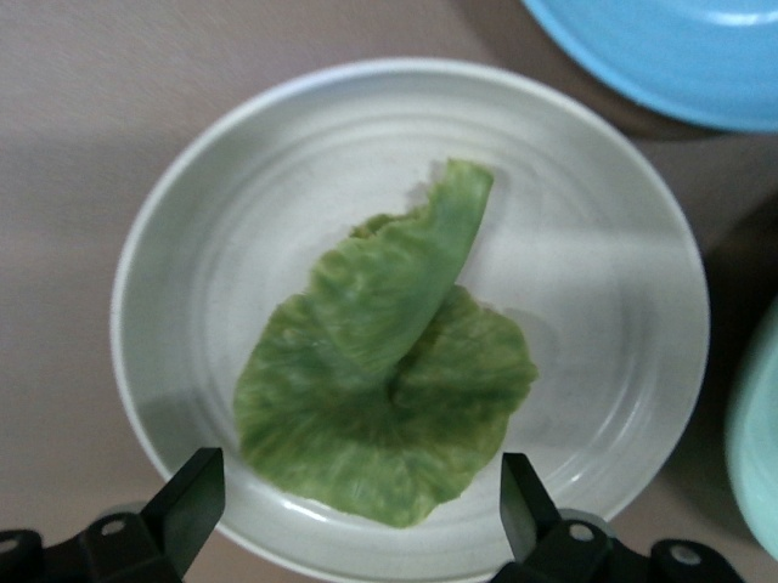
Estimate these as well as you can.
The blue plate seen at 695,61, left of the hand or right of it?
For the blue plate seen at 695,61, it's right.
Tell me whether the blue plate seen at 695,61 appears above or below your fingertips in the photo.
In the photo, the blue plate seen at 695,61 is above the fingertips.
